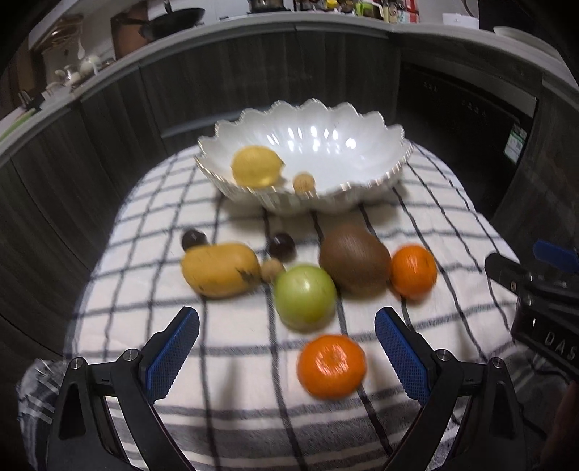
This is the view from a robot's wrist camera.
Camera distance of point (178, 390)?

5.4 inches.

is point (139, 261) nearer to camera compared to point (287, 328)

No.

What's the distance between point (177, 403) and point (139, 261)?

6.8 inches.

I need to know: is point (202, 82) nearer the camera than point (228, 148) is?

No.

